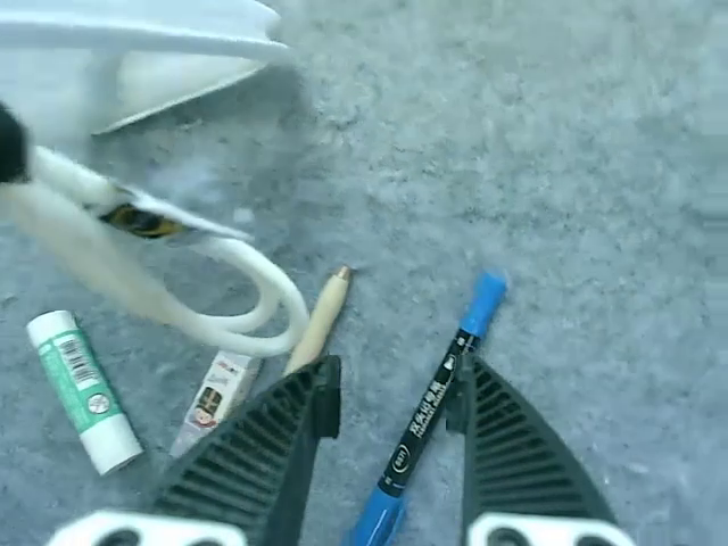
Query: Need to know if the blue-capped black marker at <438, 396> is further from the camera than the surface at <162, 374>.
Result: No.
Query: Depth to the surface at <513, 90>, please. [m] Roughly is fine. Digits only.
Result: 0.23
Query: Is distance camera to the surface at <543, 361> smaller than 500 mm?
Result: Yes.
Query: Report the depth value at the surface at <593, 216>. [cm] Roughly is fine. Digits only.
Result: 21
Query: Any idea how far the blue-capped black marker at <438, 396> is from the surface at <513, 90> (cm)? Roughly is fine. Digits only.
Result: 14
